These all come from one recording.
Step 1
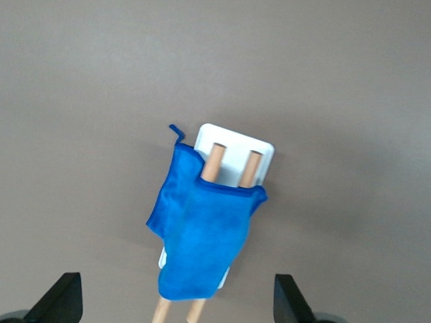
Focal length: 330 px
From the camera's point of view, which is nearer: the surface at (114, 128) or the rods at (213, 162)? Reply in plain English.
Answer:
It's the rods at (213, 162).
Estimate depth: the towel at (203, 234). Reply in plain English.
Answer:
Looks like 36.1 cm.
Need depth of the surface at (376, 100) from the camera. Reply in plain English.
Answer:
44.9 cm.
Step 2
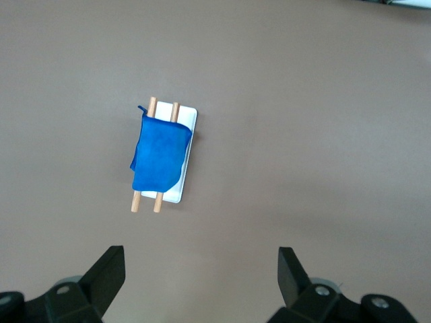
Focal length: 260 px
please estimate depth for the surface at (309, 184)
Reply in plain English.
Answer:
About 64.5 cm.
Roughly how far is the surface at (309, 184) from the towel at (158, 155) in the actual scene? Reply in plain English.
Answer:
It's about 37.1 cm.
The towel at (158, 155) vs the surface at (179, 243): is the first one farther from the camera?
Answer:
no
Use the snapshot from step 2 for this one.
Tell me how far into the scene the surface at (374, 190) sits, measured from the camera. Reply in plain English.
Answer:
Approximately 63.7 cm.
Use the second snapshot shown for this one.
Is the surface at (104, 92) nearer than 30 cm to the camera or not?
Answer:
no
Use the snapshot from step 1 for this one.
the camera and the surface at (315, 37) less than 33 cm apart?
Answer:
no
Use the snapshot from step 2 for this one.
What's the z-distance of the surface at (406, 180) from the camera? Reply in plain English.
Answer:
Close to 63.0 cm.
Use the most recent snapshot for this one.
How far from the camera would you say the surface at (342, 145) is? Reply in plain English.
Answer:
That's 63.3 cm.
